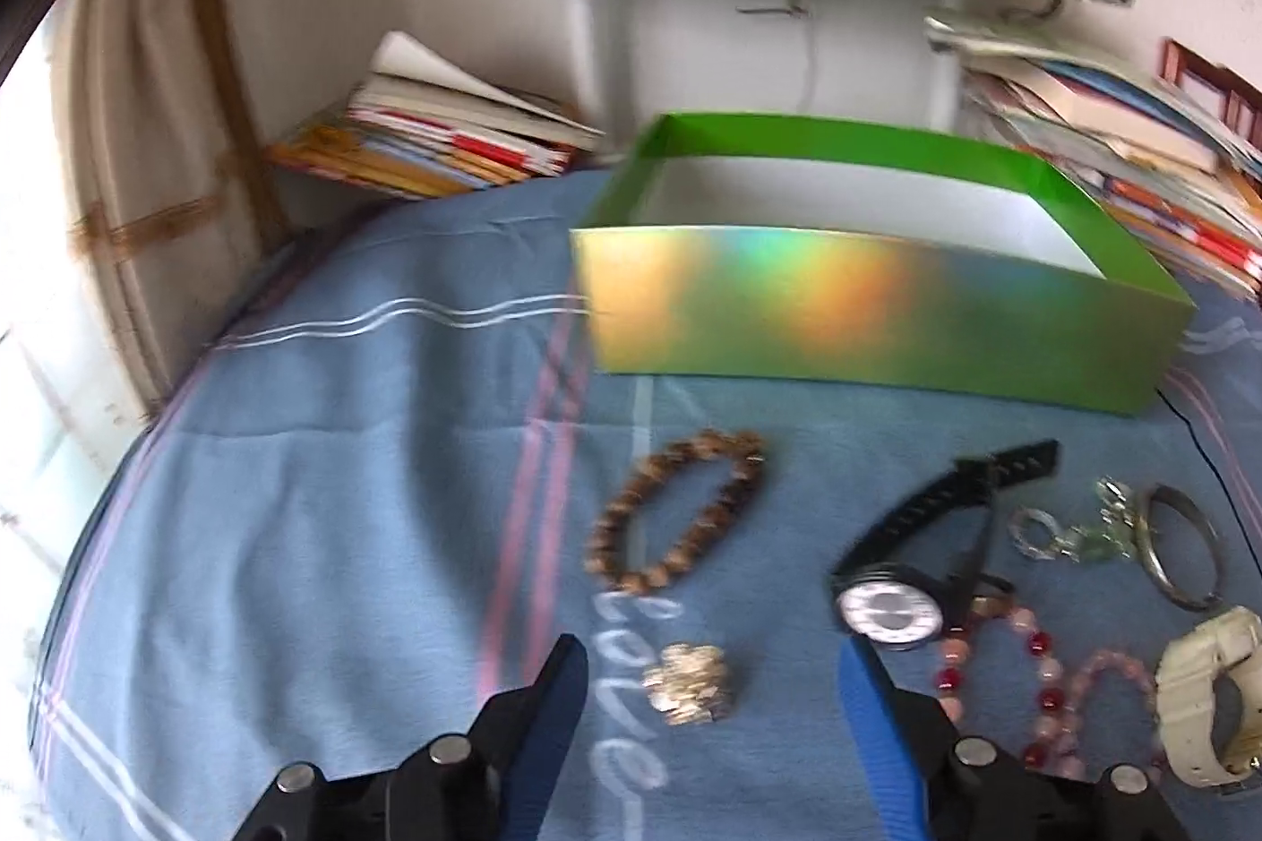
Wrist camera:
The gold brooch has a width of 2.5 centimeters.
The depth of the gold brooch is 14.7 centimeters.
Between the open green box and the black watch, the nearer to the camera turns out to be the black watch.
